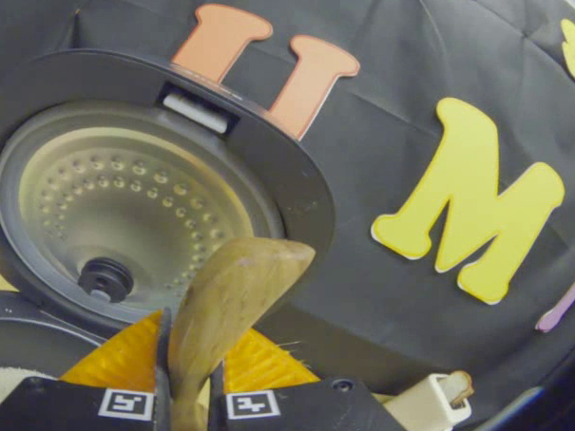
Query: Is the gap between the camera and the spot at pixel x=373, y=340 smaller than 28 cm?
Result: no
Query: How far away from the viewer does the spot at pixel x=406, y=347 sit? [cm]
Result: around 51.0 cm
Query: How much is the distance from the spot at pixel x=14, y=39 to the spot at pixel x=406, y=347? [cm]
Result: around 94.2 cm
